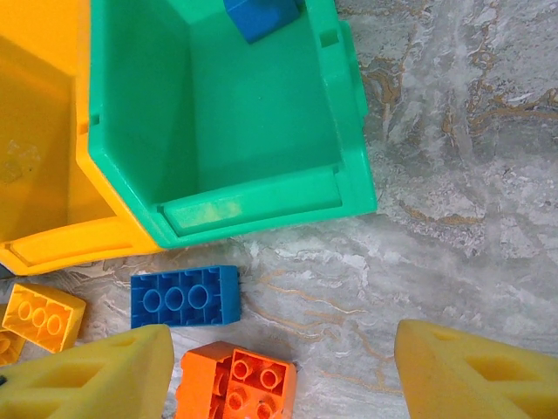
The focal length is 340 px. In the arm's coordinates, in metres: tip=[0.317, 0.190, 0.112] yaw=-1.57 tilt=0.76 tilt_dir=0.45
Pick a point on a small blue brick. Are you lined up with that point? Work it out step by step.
Small blue brick: pixel (256, 17)
Spot straight below the gripper: (353, 314)
Error right in the picture ~ -0.042 m
Error up in the picture ~ 0.178 m
Picture right, in the arm's axes = (cos(yaw), sin(yaw)) = (cos(-1.57), sin(-1.57)) = (0.001, -1.000)
Picture up, in the arm's axes = (-sin(yaw), cos(yaw)) = (1.000, 0.001)
Move = error right * picture right + error up * picture up = -0.042 * (0.001, -1.000) + 0.178 * (1.000, 0.001) = (0.178, 0.042) m
Target = tip + move = (0.317, 0.190) + (0.178, 0.042) = (0.495, 0.232) m
Length of the move = sqrt(0.178**2 + 0.042**2) = 0.183 m
Lined up (within 0.02 m)? 0.183 >= 0.02, so no
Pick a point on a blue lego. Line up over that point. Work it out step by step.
Blue lego: pixel (200, 296)
Spot straight below the gripper: (353, 314)
Error right in the picture ~ -0.082 m
Error up in the picture ~ 0.011 m
Picture right, in the arm's axes = (cos(yaw), sin(yaw)) = (cos(-1.57), sin(-1.57)) = (0.001, -1.000)
Picture up, in the arm's axes = (-sin(yaw), cos(yaw)) = (1.000, 0.001)
Move = error right * picture right + error up * picture up = -0.082 * (0.001, -1.000) + 0.011 * (1.000, 0.001) = (0.011, 0.082) m
Target = tip + move = (0.317, 0.190) + (0.011, 0.082) = (0.328, 0.272) m
Length of the move = sqrt(0.011**2 + 0.082**2) = 0.083 m
Lined up already (within 0.02 m)? 0.083 >= 0.02, so no
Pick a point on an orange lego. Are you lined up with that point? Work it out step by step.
Orange lego: pixel (44, 314)
Spot straight below the gripper: (353, 314)
Error right in the picture ~ -0.212 m
Error up in the picture ~ -0.001 m
Picture right, in the arm's axes = (cos(yaw), sin(yaw)) = (cos(-1.57), sin(-1.57)) = (0.001, -1.000)
Picture up, in the arm's axes = (-sin(yaw), cos(yaw)) = (1.000, 0.001)
Move = error right * picture right + error up * picture up = -0.212 * (0.001, -1.000) + (-0.001) * (1.000, 0.001) = (-0.001, 0.212) m
Target = tip + move = (0.317, 0.190) + (-0.001, 0.212) = (0.316, 0.402) m
Length of the move = sqrt((-0.001)**2 + 0.212**2) = 0.212 m
Lined up (within 0.02 m)? 0.212 >= 0.02, so no
